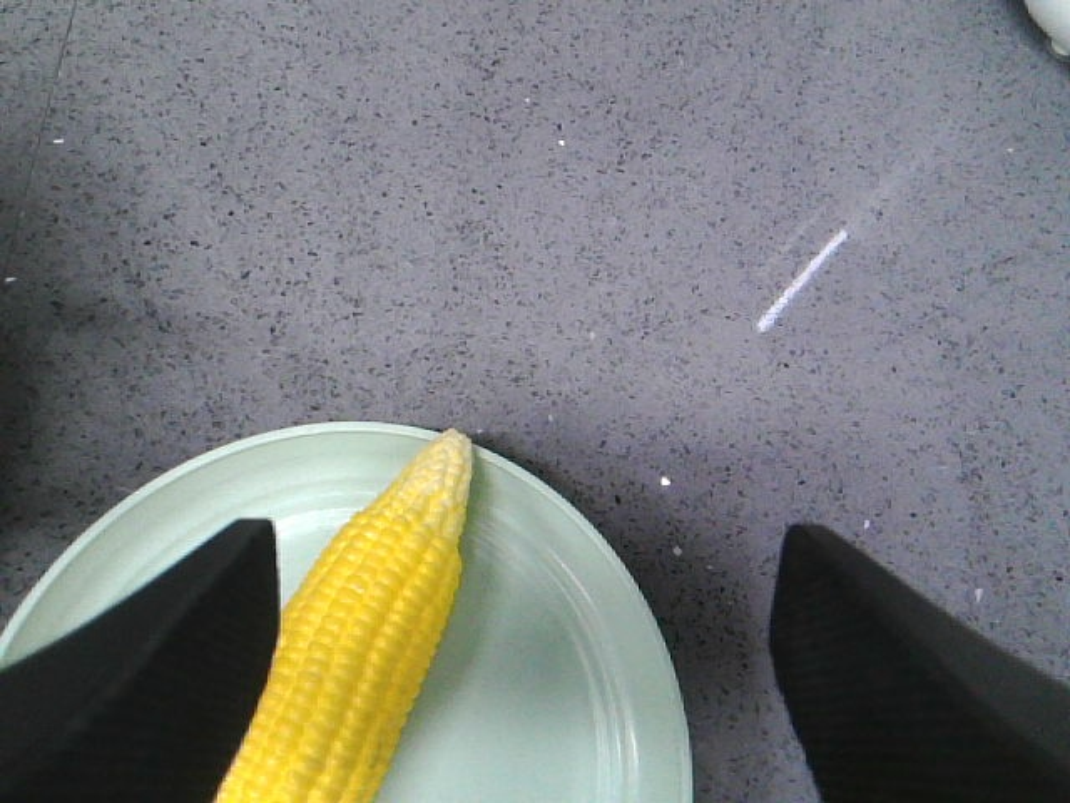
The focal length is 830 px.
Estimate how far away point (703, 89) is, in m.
0.365
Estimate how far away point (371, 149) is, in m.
0.323
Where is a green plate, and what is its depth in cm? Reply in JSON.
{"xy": [547, 703], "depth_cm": 25.4}
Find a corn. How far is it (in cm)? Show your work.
Location: (365, 618)
Edges: (291, 599), (433, 654)
Apparent size = sqrt((433 - 291)^2 + (654 - 599)^2) = 152 px
True size: about 4.3 cm
Distance = focal length * true size / apparent size = 830 * 4.3 / 152 = 23.5 cm
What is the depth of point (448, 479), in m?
0.245
